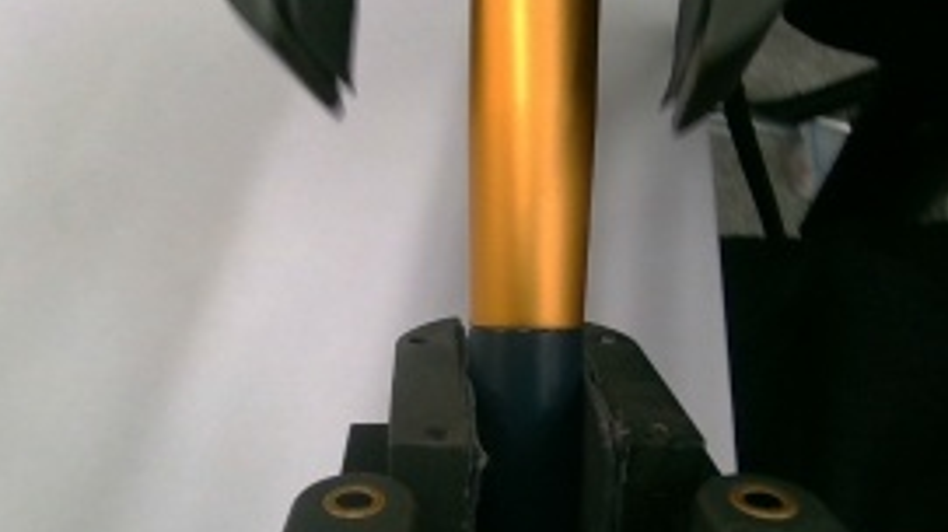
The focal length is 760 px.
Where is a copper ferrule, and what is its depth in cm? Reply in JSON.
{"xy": [533, 15], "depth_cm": 7.8}
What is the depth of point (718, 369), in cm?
22.8
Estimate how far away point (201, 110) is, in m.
0.244
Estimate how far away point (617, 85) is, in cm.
28.2
